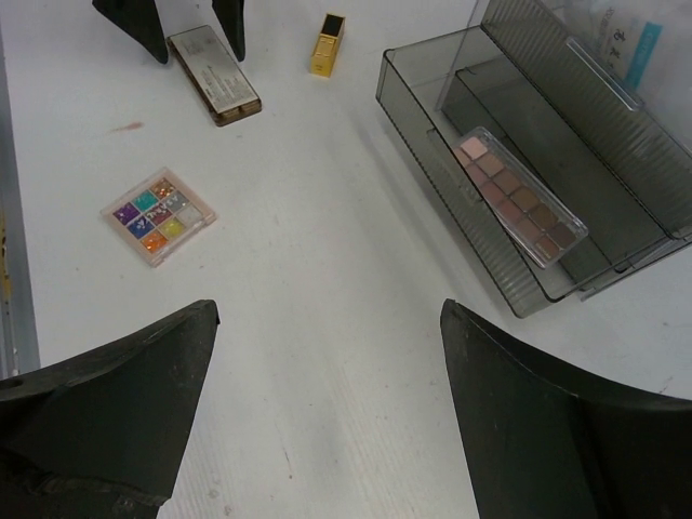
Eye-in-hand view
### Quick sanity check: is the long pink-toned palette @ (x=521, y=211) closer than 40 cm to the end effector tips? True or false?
true

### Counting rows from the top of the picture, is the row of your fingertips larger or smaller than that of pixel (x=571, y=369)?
smaller

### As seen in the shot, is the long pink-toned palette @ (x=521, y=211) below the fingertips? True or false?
false

